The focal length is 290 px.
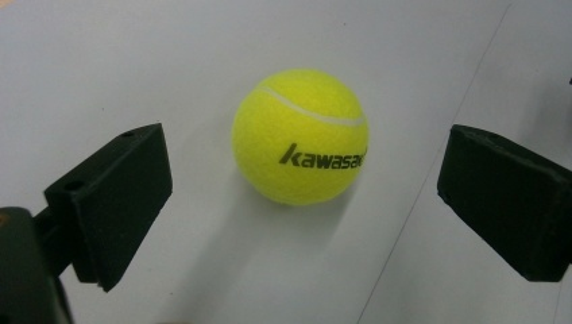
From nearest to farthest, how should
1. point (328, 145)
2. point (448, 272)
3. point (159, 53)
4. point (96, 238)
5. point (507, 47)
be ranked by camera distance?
1. point (96, 238)
2. point (328, 145)
3. point (448, 272)
4. point (159, 53)
5. point (507, 47)

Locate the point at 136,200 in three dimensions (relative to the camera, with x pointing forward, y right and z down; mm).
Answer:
(76, -39, 10)

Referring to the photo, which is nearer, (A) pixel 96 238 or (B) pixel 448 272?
(A) pixel 96 238

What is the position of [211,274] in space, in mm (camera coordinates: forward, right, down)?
(148, -38, 57)

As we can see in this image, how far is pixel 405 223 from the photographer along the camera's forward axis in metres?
0.173

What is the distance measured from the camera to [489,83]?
22.8cm

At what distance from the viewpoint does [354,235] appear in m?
0.166

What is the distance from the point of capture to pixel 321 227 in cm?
16.6

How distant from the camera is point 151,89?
188 millimetres

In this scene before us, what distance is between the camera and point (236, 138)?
0.425ft

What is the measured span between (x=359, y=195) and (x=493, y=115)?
0.421 ft

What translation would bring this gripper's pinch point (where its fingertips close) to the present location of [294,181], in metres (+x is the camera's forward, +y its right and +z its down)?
(0.014, -0.001, 0.013)

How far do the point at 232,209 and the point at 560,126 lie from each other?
249 millimetres

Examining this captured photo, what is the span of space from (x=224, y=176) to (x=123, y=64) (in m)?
0.106

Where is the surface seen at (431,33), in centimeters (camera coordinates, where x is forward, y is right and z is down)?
(24.3, 12.1, -10.8)

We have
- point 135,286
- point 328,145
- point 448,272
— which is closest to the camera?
point 328,145

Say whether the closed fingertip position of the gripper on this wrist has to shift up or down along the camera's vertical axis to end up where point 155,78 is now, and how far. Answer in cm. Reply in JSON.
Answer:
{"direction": "up", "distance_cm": 5.0}

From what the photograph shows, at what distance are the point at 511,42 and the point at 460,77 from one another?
73 millimetres

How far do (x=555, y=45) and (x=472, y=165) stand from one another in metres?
0.275

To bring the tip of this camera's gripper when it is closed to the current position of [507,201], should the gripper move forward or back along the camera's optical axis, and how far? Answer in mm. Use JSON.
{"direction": "back", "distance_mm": 38}

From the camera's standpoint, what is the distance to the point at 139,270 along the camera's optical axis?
145mm

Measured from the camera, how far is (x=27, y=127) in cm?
16.9

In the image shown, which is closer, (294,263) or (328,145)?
(328,145)

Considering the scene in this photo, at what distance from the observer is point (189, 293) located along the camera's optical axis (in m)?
0.144

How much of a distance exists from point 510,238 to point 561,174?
0.061 ft

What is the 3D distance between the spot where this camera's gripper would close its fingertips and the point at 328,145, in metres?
0.016

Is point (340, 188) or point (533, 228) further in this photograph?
point (340, 188)
